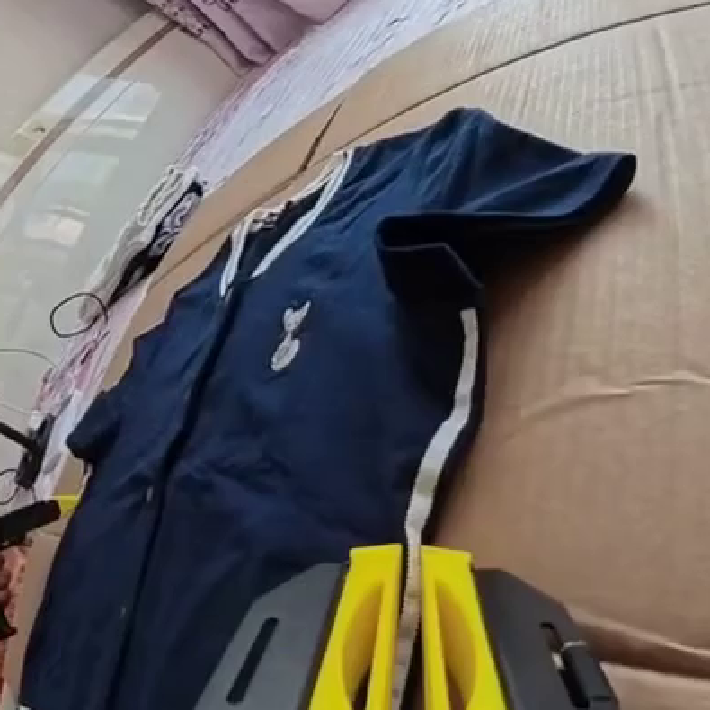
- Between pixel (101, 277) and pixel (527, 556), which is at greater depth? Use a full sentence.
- Between pixel (101, 277) and pixel (527, 556), the greater distance from the camera belongs to pixel (101, 277).
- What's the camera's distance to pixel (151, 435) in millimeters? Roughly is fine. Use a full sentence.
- The depth of pixel (151, 435) is 797 millimeters.
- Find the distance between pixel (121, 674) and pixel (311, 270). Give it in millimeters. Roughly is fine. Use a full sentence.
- Between pixel (121, 674) and pixel (311, 270), the distance is 560 millimeters.
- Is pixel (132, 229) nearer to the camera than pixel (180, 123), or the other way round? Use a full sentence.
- Between pixel (132, 229) and pixel (180, 123), the nearer to the camera turns out to be pixel (132, 229).
